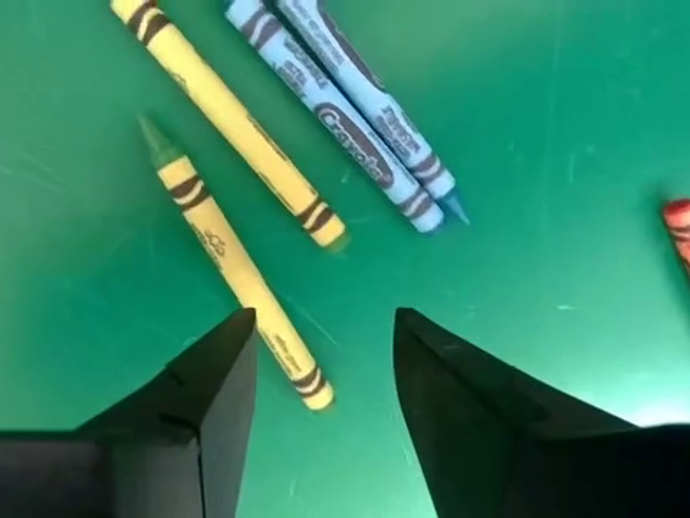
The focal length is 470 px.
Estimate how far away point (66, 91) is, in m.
0.11
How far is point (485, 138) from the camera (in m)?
0.14
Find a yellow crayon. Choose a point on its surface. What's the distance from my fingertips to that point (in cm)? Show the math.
Where the fingertips would meet: pixel (333, 336), depth: about 10.9 cm
Yellow crayon: pixel (183, 182), depth: about 11.4 cm
Ahead = object depth - fingertip depth = 11.4 - 10.9 = 0.5 cm
Right of the fingertips: about -3.6 cm
Down from the fingertips: about -3.7 cm
Distance = sqrt(ahead^2 + right^2 + down^2) = sqrt(0.5^2 + (-3.6)^2 + (-3.7)^2) = 5.2 cm
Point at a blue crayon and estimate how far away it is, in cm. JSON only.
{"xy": [262, 29], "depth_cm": 11.2}
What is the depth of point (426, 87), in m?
0.13
